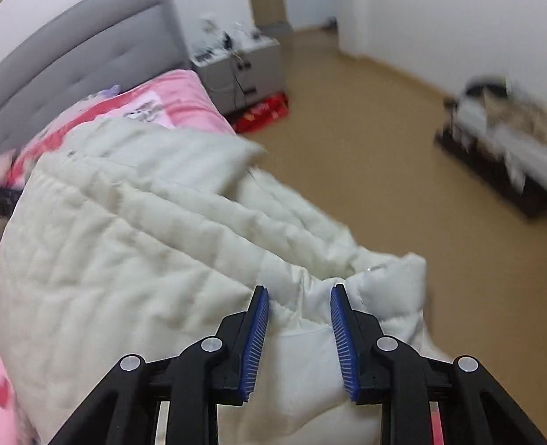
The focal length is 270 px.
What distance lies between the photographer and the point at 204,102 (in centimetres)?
87.3

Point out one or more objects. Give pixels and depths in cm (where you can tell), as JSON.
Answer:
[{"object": "coat", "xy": [124, 236]}, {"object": "grey nightstand", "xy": [239, 62], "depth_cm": 131.7}, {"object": "grey headboard", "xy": [79, 49]}, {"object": "red package", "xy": [263, 111], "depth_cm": 157.2}, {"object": "tan floor", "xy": [390, 147], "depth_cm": 127.0}]

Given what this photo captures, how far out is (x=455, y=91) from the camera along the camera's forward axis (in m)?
1.40

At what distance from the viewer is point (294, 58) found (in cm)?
232.6

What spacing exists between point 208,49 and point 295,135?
0.81 metres

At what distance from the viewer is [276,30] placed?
9.198 ft

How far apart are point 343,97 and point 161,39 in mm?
1216

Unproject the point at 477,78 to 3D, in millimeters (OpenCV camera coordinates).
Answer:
(1229, -918, 1165)

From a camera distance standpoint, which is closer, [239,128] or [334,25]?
[239,128]

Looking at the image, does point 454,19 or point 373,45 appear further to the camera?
point 373,45

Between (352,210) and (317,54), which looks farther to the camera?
(317,54)

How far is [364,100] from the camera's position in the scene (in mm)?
1611

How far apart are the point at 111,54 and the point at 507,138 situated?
6.467 ft

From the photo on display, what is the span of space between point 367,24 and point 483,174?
5.633 feet

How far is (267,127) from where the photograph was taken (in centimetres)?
156.3

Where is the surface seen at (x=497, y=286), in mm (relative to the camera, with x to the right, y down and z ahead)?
(798, 230, 718)

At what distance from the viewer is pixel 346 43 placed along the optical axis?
2.09m

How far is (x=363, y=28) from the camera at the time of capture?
72.25 inches
